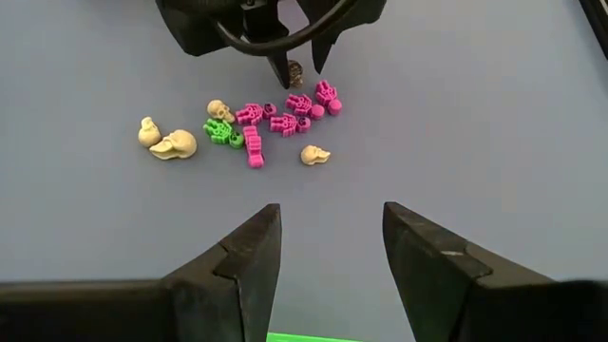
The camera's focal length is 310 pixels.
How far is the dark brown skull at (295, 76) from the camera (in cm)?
28.5
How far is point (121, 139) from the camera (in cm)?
24.7
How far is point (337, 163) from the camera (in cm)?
26.8
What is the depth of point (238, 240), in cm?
7.7
